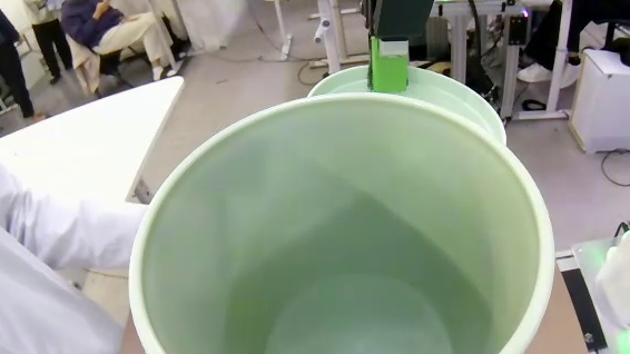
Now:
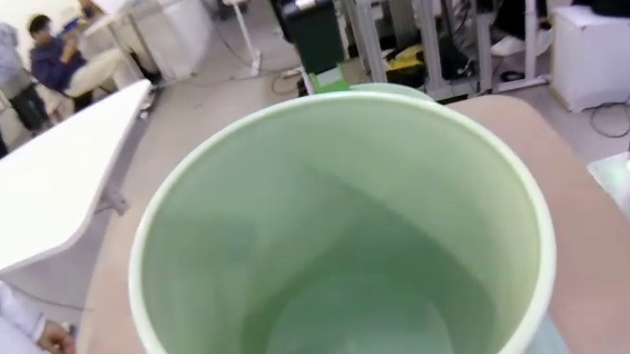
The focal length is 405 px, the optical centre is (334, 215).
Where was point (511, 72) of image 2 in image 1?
[533, 101]
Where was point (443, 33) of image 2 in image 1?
[473, 52]
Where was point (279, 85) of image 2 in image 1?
[305, 74]
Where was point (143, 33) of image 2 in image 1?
[178, 1]
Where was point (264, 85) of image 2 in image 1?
[291, 71]
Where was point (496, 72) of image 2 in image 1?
[519, 99]
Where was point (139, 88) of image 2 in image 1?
[173, 85]
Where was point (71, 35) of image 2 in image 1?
out of view
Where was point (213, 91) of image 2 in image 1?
[239, 70]
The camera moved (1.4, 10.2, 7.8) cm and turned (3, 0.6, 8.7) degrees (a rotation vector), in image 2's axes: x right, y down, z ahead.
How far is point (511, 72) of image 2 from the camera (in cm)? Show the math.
Same point in image 1: (533, 101)
Lens distortion: too large to triangulate
Depth by eye ≈ 213.7 cm
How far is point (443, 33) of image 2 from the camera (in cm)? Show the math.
Same point in image 1: (473, 52)
Lens distortion: too large to triangulate
Depth by eye ≈ 197.3 cm
